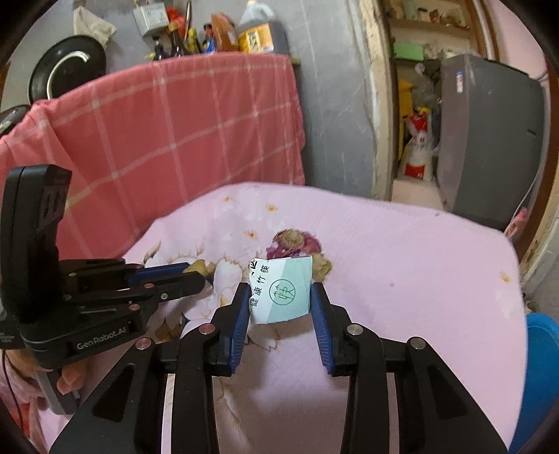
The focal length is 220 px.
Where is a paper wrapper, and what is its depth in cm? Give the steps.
Location: (283, 286)
Edges: (280, 258), (282, 322)
Size in the image = √((282 - 280)² + (322 - 258)²) = 64 px
Real size ≈ 3.6 cm
Distance from the camera = focal length × real size / size in the image = 220 × 3.6 / 64 = 12.4 cm
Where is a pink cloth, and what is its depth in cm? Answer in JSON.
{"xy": [401, 279], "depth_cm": 14.2}
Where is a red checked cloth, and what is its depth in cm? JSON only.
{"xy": [182, 132], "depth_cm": 29.0}
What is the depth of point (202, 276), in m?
0.162
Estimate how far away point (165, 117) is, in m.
0.254
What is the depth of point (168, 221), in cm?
27.5
